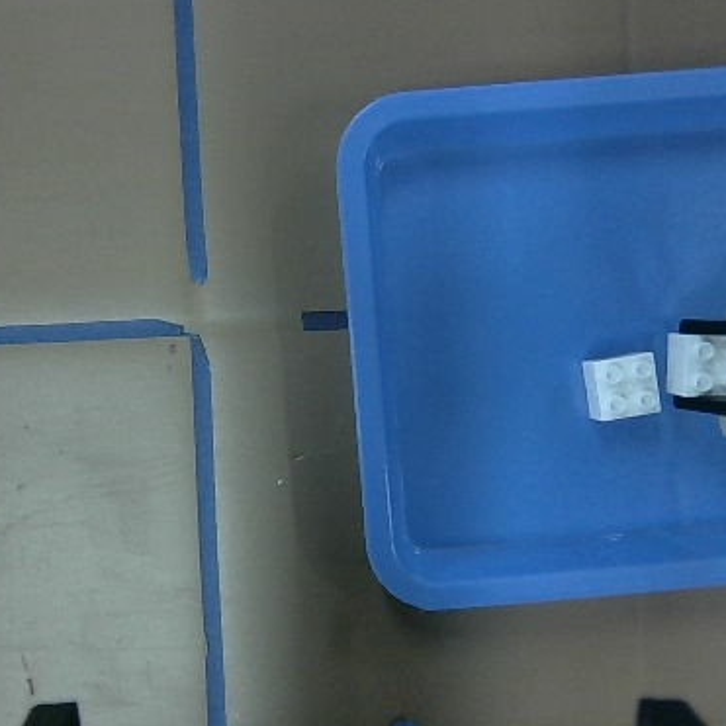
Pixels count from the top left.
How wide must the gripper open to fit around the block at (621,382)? 3.6 centimetres
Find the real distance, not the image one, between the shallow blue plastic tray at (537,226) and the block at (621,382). 9.5 centimetres
